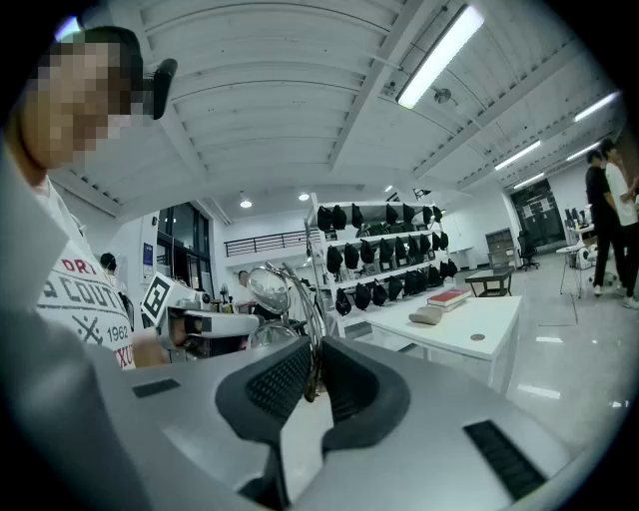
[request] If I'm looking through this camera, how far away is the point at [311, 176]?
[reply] Close to 212.3 cm.
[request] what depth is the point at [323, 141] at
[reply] 172.4 cm.
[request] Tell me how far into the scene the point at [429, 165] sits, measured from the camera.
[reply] It's 223.8 cm away.
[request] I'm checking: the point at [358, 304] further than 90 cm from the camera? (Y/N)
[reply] Y.
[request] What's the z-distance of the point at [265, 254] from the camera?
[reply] The point at [265, 254] sits about 669.8 cm away.
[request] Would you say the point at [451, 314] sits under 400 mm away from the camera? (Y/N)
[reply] N.
